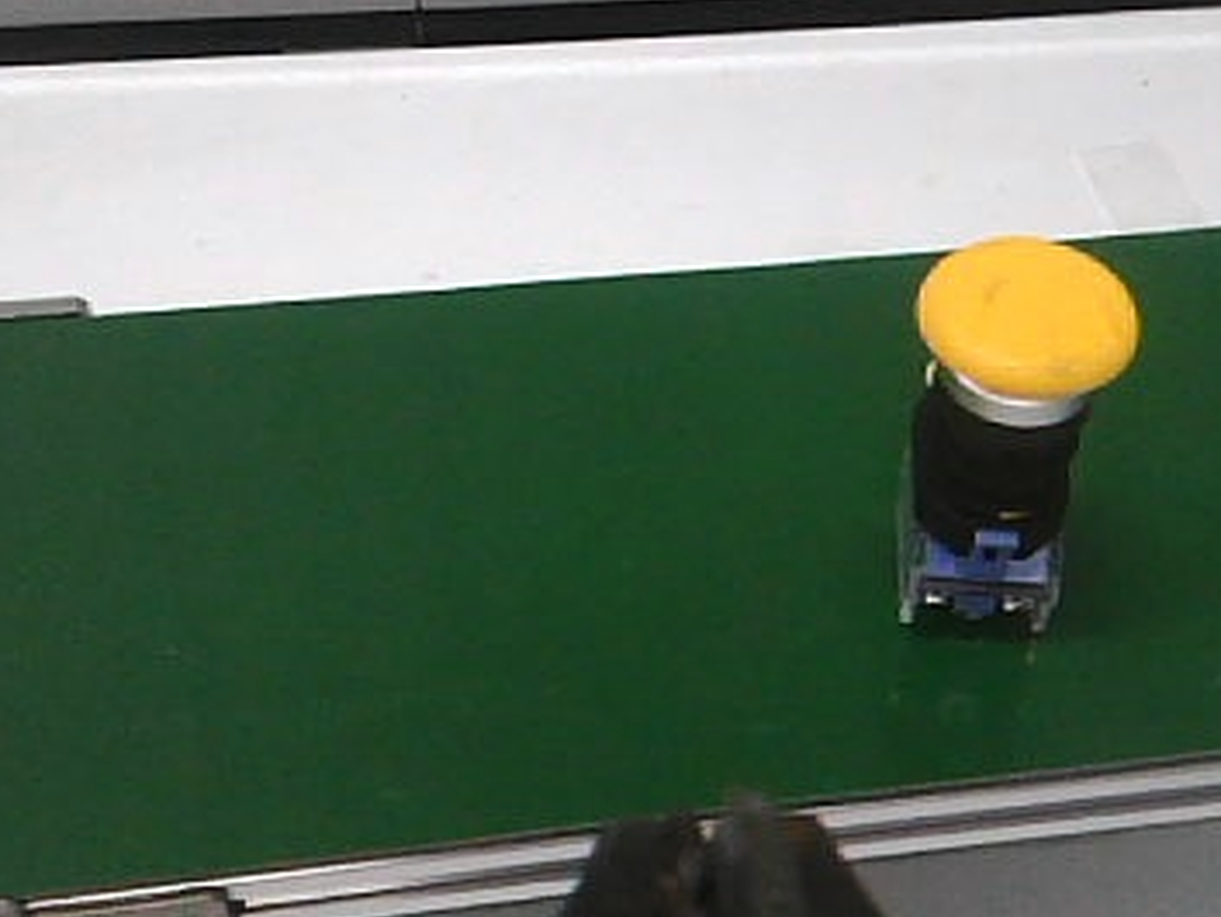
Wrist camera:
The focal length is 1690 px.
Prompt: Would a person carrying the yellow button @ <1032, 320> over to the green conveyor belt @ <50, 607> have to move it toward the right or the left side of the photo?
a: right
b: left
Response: b

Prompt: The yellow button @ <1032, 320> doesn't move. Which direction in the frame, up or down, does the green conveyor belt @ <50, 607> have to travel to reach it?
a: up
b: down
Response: a

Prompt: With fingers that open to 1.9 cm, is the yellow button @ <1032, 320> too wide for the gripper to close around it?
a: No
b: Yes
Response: b

